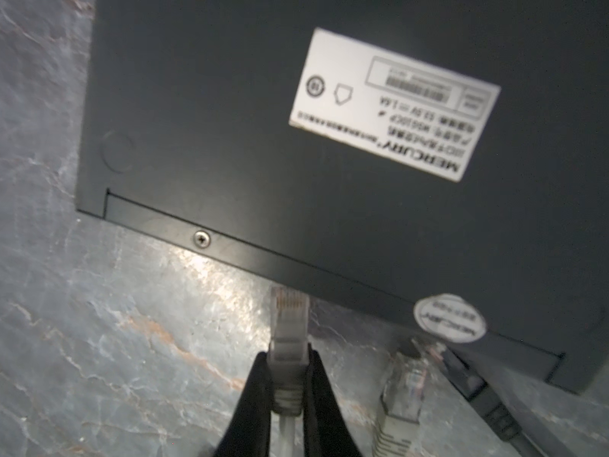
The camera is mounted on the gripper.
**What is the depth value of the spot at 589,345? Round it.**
It's roughly 3 in from the lens.

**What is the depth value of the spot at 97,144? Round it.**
It's roughly 3 in from the lens.

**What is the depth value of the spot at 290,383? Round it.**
It's roughly 3 in from the lens.

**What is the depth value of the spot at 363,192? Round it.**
It's roughly 3 in from the lens.

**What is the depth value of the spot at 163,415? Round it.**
It's roughly 5 in from the lens.

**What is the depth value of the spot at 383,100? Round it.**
It's roughly 3 in from the lens.

